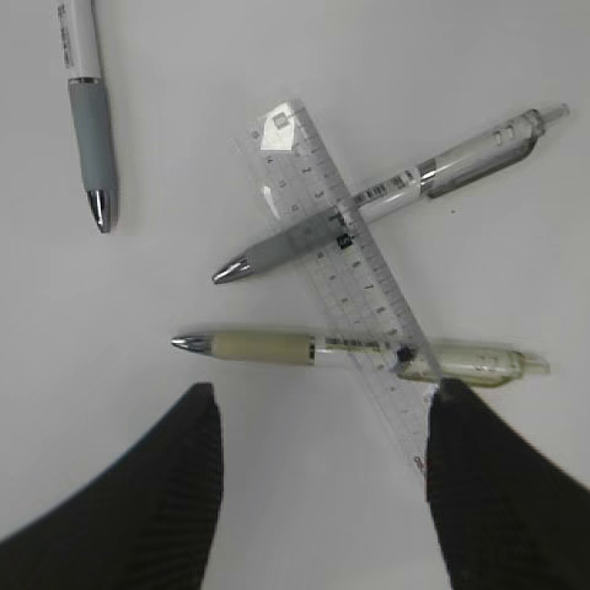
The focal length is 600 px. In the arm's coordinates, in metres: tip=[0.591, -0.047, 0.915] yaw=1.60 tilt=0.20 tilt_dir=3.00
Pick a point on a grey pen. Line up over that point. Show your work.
Grey pen: at (76, 19)
Spot straight below the gripper: (305, 266)
Error right in the image ≈ -0.080 m
Error up in the image ≈ 0.090 m
Image right, in the arm's axes = (cos(yaw), sin(yaw)) = (cos(1.60), sin(1.60)) = (-0.029, 1.000)
Image up, in the arm's axes = (-sin(yaw), cos(yaw)) = (-1.000, -0.029)
Move = error right × image right + error up × image up = -0.080 × (-0.029, 1.000) + 0.090 × (-1.000, -0.029) = (-0.088, -0.083) m
New position = tip + move = (0.591, -0.047) + (-0.088, -0.083) = (0.503, -0.130) m
Distance to move = √((-0.088)² + (-0.083)²) = 0.121 m
Lined up to begin with (within 0.02 m)? 0.121 ≥ 0.02, so no
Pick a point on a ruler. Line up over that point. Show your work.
Ruler: at (301, 183)
Spot straight below the gripper: (305, 266)
Error right in the image ≈ -0.001 m
Error up in the image ≈ 0.032 m
Image right, in the arm's axes = (cos(yaw), sin(yaw)) = (cos(1.60), sin(1.60)) = (-0.029, 1.000)
Image up, in the arm's axes = (-sin(yaw), cos(yaw)) = (-1.000, -0.029)
Move = error right × image right + error up × image up = -0.001 × (-0.029, 1.000) + 0.032 × (-1.000, -0.029) = (-0.032, -0.002) m
New position = tip + move = (0.591, -0.047) + (-0.032, -0.002) = (0.559, -0.049) m
Distance to move = √((-0.032)² + (-0.002)²) = 0.032 m
Lined up to begin with (within 0.02 m)? 0.032 ≥ 0.02, so no
